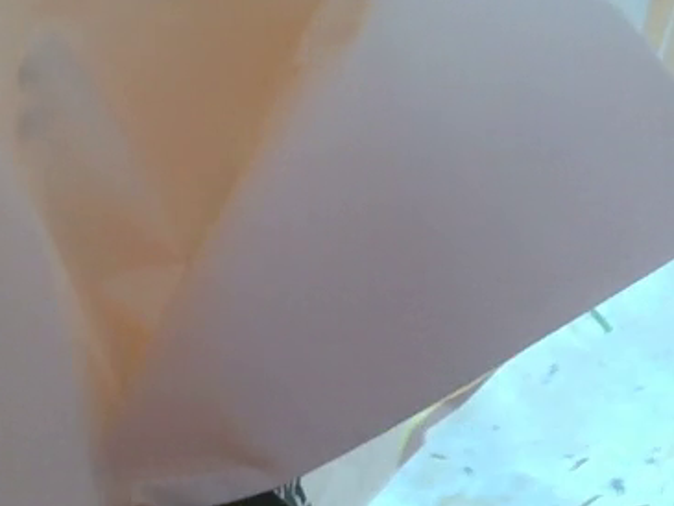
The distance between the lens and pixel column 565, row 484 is 0.395 m.
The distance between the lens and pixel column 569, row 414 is 0.377 m.
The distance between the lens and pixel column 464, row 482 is 0.414 m.
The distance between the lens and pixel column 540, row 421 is 0.383 m.
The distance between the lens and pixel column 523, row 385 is 0.377 m.
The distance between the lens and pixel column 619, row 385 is 0.363 m.
